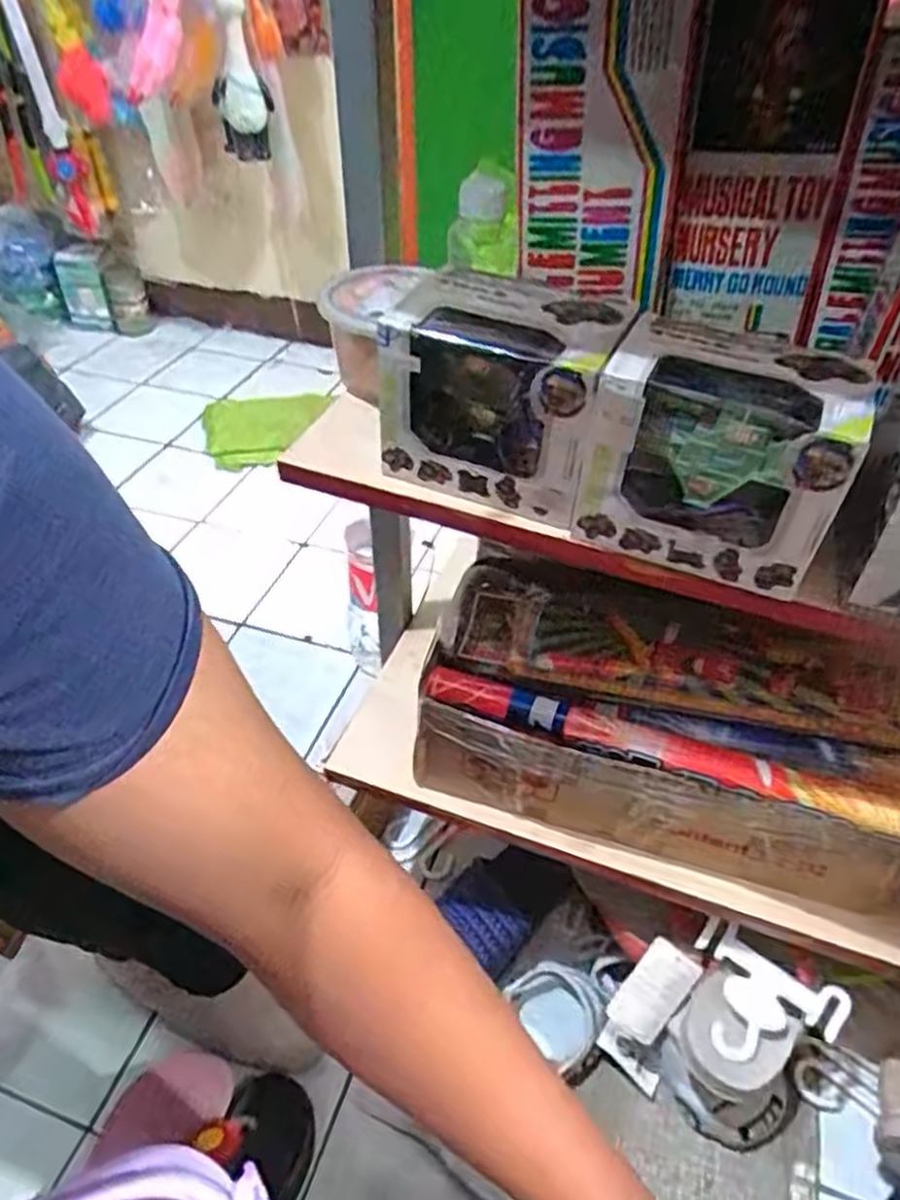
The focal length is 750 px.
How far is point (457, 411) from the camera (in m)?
0.374
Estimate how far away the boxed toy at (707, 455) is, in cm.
37.7
